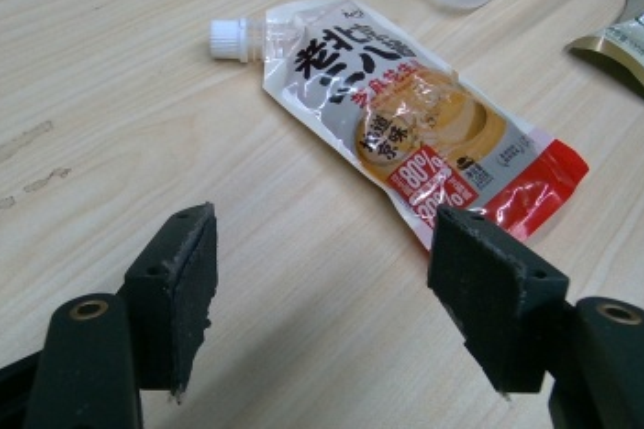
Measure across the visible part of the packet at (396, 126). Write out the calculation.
Actual span ≈ 16.1 cm
Opposite edges: (243, 18), (538, 226)
Span in pixels = √((538 − 243)² + (226 − 18)²) = 361 px
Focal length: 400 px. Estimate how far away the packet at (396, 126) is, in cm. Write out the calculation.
Distance = focal length × actual span / span in pixels = 400 × 16.1 / 361 = 17.8 cm
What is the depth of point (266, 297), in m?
0.150
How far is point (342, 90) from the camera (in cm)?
17.8
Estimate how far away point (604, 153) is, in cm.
19.6
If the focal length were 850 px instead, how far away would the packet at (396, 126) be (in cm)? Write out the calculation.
Distance = focal length × actual span / span in pixels = 850 × 16.1 / 361 = 37.9 cm
